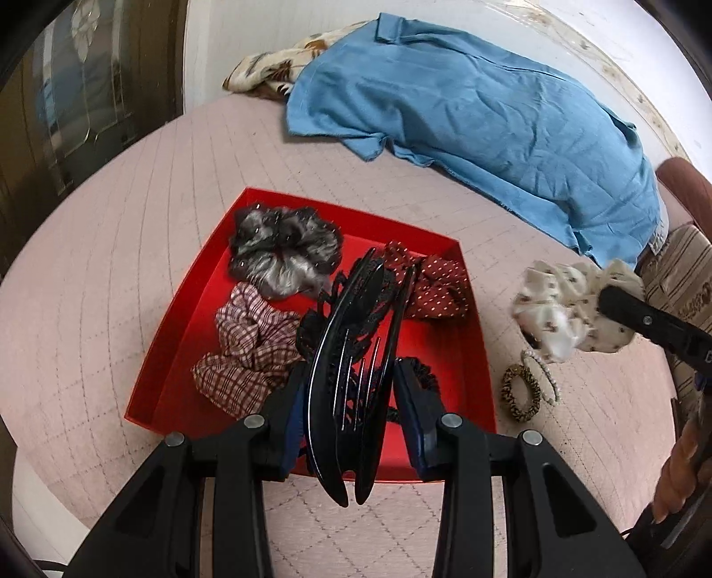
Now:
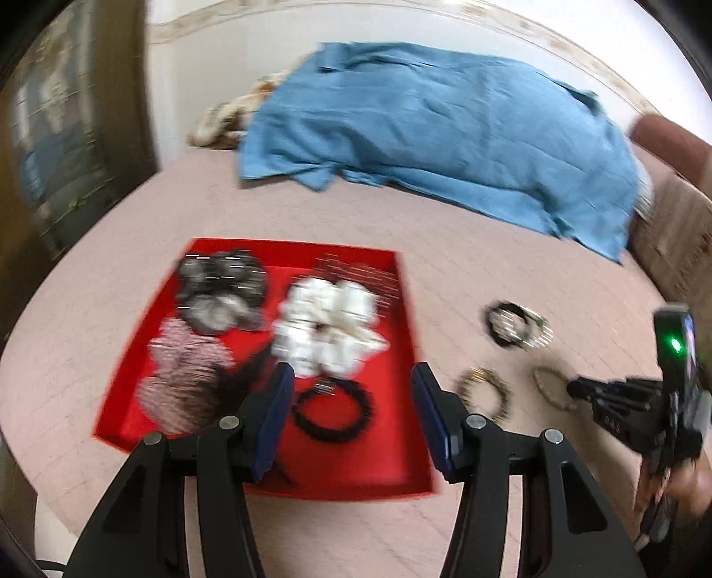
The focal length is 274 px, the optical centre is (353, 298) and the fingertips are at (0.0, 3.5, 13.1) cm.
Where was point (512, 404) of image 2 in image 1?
[539, 401]
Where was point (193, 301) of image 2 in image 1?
[255, 258]
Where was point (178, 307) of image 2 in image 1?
[238, 263]
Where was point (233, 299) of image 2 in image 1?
[301, 262]
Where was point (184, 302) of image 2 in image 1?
[243, 258]
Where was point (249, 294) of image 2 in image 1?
[318, 258]
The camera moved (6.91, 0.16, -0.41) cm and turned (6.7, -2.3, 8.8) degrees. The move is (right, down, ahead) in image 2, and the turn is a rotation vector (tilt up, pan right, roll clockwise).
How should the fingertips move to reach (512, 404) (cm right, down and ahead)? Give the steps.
Match in image 1: (539, 401)
Lens distortion: too large to triangulate
Depth ~ 20.9 cm
Right of the camera ~ 14.7 cm
Down from the camera ~ 9.9 cm
Offset = (right, down, depth) - fingertips = (14.7, 9.9, 20.9) - (0.0, 3.5, 13.1) = (14.7, 6.4, 7.8) cm
Would the fingertips close on that exact spot? no
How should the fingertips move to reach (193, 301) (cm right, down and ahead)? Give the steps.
Match in image 1: (255, 258)
Lens distortion: too large to triangulate
Depth ~ 20.8 cm
Right of the camera ~ -13.9 cm
Down from the camera ~ 0.3 cm
Offset = (right, down, depth) - fingertips = (-13.9, 0.3, 20.8) - (0.0, 3.5, 13.1) = (-13.9, -3.2, 7.7) cm
Would the fingertips close on that exact spot? no
